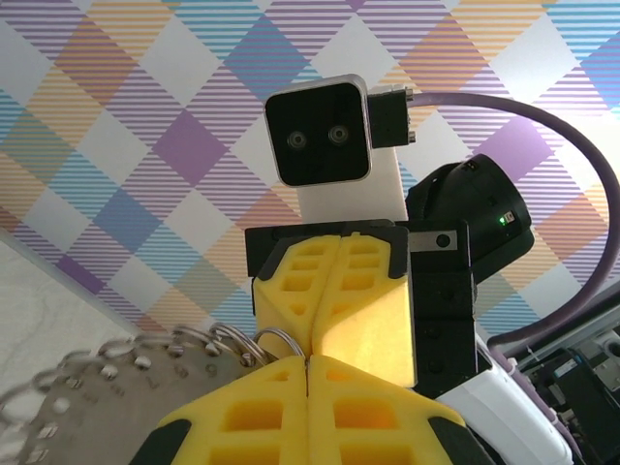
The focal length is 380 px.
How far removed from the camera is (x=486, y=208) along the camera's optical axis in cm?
22.1

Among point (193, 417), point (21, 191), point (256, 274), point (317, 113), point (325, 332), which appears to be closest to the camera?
point (193, 417)

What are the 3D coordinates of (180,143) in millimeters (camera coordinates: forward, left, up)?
(590, 193, 140)

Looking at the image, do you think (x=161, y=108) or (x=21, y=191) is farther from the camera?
(x=21, y=191)

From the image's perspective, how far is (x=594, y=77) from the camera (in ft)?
1.720

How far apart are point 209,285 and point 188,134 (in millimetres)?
270

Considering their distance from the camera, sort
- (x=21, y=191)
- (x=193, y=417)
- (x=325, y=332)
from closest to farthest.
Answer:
(x=193, y=417)
(x=325, y=332)
(x=21, y=191)

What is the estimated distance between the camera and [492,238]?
22.5 centimetres

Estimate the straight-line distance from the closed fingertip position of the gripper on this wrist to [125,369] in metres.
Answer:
0.054

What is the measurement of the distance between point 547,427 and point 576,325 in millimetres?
421

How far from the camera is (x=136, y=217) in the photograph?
2.110ft

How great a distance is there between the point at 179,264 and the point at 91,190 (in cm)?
19.0

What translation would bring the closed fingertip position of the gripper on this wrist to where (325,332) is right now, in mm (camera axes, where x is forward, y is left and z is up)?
(3, -4, 10)

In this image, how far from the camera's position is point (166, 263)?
67.7 cm

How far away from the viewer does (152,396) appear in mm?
106

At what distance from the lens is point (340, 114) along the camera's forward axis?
0.155 metres

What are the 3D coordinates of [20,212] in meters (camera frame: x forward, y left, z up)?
(0.646, 0.487, 0.036)

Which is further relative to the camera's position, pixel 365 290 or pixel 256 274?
pixel 256 274

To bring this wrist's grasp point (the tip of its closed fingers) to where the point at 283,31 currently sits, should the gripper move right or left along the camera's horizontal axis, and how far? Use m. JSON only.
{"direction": "left", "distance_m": 0.030}

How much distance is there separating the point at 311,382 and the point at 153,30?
0.587 m

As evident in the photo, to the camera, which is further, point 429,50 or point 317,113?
point 429,50

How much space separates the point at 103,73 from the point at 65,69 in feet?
0.181

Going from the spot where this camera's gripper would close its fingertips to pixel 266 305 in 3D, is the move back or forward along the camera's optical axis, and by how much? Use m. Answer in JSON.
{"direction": "forward", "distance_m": 0.022}

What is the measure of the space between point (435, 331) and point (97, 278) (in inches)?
27.10

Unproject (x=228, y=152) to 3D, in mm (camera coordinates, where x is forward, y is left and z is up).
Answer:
(593, 119, 127)

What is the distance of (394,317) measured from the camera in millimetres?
108

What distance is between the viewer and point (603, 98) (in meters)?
0.536
